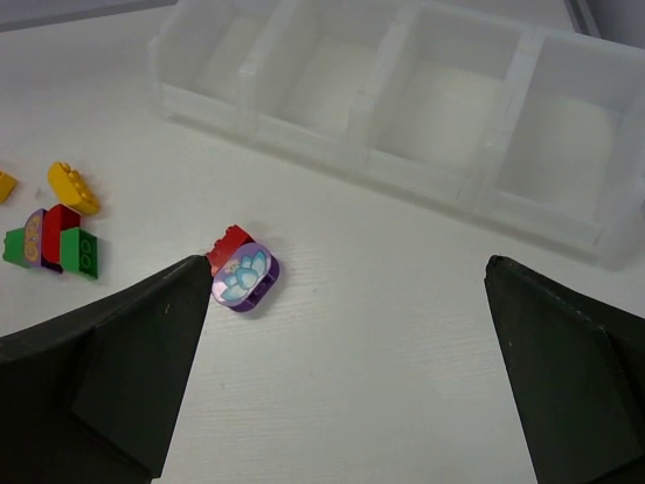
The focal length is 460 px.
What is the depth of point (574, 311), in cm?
9.3
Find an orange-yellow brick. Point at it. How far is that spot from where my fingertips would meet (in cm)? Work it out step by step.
Where the fingertips would meet: at (345, 266), depth ≈ 14.9 cm
Orange-yellow brick: at (73, 192), depth ≈ 46.4 cm
Forward = object depth − fingertip depth = 46.4 − 14.9 = 31.5 cm
Right of the fingertips ≈ -27.7 cm
Down from the fingertips ≈ -3.0 cm
Straight-line distance = √(forward² + right² + down²) = √(31.5² + (-27.7)² + (-3.0)²) = 42.1 cm
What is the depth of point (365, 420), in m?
0.381
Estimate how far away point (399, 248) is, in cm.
43.4
